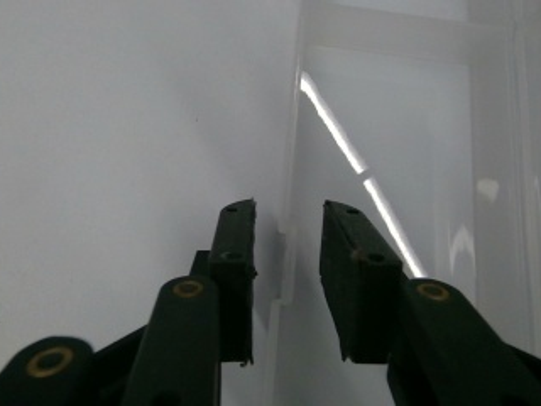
The range from the camera to pixel (132, 46) is 134 mm.
The difference in camera distance, pixel (433, 269) minus pixel (154, 345), is 71 mm.
The estimated depth of pixel (509, 151) from the camera is 139 mm.
Pixel (139, 98) appears at a camera distance of 130 mm.
From pixel (154, 345) to pixel (369, 107) it is 114 mm.
The segment joining pixel (509, 151) and pixel (65, 104) has a length of 162 mm.
The Euclidean distance from pixel (139, 98) to pixel (433, 269) measures 118 mm.
